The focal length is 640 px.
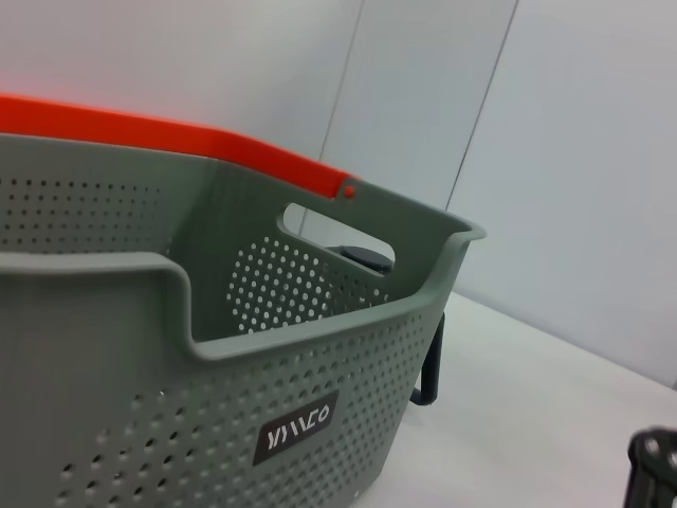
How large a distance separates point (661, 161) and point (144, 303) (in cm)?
81.9

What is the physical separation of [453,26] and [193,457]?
0.700 m

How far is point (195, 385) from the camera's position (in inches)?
9.18

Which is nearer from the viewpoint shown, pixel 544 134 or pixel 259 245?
pixel 259 245

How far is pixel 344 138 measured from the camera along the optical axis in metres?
0.712

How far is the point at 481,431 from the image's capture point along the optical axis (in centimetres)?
58.0

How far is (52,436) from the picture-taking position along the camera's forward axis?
194 mm

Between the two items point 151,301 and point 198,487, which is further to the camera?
point 198,487

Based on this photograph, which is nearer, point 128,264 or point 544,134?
point 128,264

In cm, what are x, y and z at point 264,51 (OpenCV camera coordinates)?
(-5.8, -18.1, 56.4)

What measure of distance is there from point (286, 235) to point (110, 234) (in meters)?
0.135

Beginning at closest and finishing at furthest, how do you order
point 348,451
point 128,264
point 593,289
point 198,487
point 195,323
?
1. point 128,264
2. point 198,487
3. point 348,451
4. point 195,323
5. point 593,289

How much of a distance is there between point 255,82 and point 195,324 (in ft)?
0.722

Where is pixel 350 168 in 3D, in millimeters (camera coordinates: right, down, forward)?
(22, -104, 746)

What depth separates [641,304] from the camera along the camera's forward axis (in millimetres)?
869

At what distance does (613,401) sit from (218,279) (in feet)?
1.580

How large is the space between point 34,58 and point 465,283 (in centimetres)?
73.0

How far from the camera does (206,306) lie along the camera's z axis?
562 millimetres

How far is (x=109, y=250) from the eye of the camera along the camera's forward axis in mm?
493

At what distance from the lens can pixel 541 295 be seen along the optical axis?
0.938m

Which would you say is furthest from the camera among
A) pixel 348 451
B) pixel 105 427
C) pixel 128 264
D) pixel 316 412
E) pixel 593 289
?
pixel 593 289

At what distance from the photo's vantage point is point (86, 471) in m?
0.211

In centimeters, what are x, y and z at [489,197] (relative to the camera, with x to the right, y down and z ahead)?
(23.5, -9.2, 96.7)
